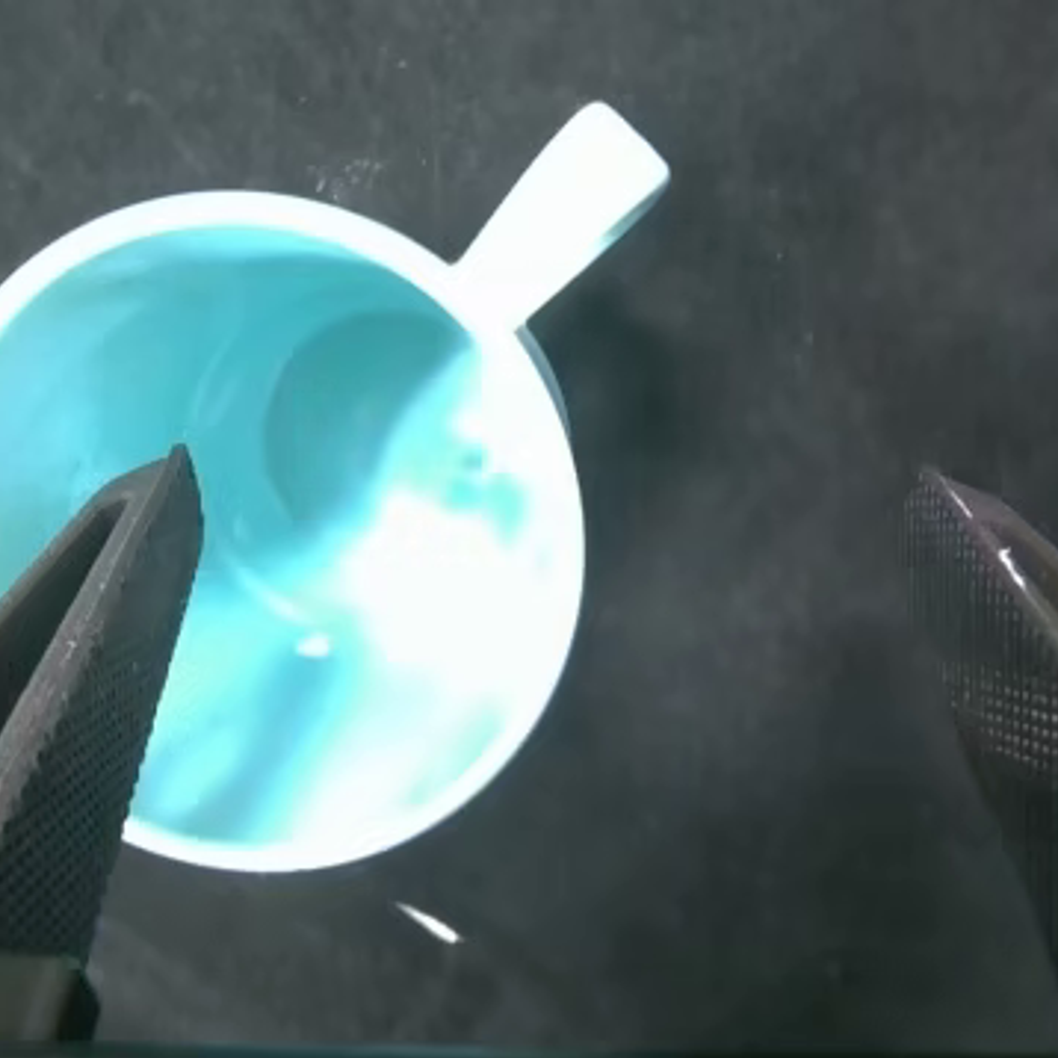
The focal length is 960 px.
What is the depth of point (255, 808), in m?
0.126
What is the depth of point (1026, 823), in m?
0.098
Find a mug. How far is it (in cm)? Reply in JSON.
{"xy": [400, 418], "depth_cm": 19.5}
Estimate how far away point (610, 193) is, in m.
0.101
